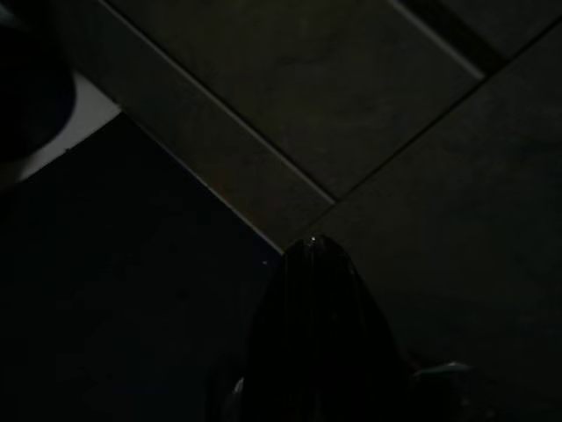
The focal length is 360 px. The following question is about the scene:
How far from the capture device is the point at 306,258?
0.293ft

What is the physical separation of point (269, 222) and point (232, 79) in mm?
319

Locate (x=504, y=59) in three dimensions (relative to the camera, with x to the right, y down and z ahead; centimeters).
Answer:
(14.6, -9.7, 23.6)

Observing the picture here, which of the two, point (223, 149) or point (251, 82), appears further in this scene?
point (223, 149)

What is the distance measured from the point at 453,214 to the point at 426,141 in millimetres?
89

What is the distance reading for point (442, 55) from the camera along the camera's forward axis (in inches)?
10.25

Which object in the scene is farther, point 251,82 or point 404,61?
point 251,82

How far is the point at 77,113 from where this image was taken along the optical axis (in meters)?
0.76

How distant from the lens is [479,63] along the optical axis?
9.76 inches

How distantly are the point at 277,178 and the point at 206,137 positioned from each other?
145 millimetres

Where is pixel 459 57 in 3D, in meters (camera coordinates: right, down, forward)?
(0.124, -0.105, 0.253)

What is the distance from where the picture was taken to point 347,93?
338 mm

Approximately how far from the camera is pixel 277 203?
596 millimetres

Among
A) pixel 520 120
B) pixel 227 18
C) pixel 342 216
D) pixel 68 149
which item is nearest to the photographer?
pixel 520 120

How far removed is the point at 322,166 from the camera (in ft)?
1.45

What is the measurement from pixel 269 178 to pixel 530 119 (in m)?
0.36

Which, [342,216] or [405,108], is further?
[342,216]

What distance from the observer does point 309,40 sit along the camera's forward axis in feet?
1.05

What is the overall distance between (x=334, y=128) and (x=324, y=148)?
0.119 ft

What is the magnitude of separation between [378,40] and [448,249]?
0.25 meters

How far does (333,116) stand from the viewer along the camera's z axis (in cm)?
37.0

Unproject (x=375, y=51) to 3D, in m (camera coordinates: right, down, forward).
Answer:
(0.073, -0.125, 0.290)

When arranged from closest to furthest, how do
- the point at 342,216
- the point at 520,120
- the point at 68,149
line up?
the point at 520,120 < the point at 342,216 < the point at 68,149
